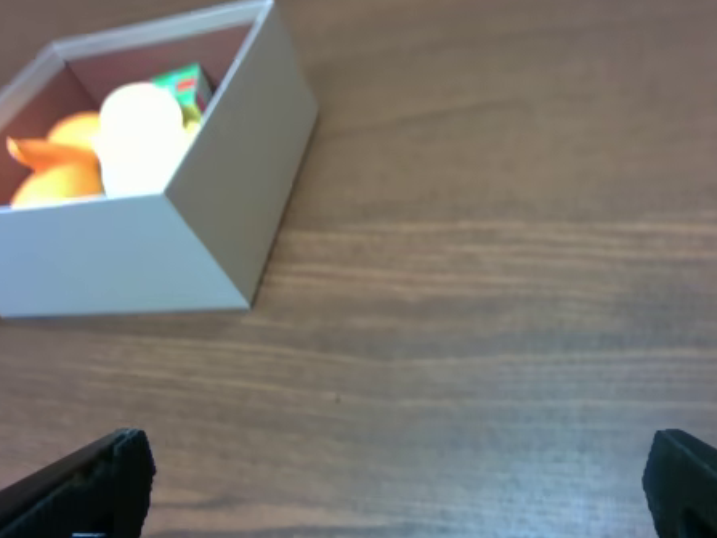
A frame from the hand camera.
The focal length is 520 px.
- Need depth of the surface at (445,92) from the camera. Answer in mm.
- 388mm
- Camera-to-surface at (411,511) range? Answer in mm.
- 206mm
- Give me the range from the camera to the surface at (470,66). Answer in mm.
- 402mm
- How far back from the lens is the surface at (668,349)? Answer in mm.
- 216mm
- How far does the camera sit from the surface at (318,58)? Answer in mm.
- 482mm
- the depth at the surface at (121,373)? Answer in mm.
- 299mm
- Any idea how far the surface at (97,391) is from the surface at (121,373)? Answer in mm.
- 15mm
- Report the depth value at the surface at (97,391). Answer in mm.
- 297mm
